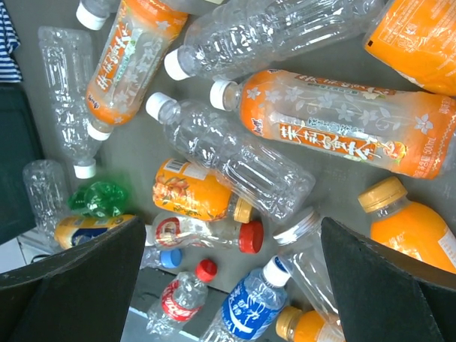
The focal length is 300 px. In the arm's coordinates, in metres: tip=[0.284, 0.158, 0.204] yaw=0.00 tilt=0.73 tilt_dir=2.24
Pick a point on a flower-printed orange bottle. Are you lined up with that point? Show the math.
Flower-printed orange bottle: pixel (408, 133)
Where the gripper would land if lowered straight down: (322, 152)
Offset right in the image ≈ 0.074 m
Offset up in the image ≈ 0.035 m
Image right, in the arm's axes = (cos(yaw), sin(yaw)) = (cos(0.00), sin(0.00)) = (1.000, 0.000)
Image up, in the arm's axes = (-sin(yaw), cos(yaw)) = (0.000, 1.000)
Move = offset right × image right + offset up × image up = 0.074 × (1.000, 0.000) + 0.035 × (0.000, 1.000) = (0.074, 0.035) m
New position = tip + move = (0.284, 0.158) + (0.074, 0.035) = (0.358, 0.193) m
Length of the move = √(0.074² + 0.035²) = 0.082 m
Lined up (within 0.02 m)? 0.082 ≥ 0.02, so no
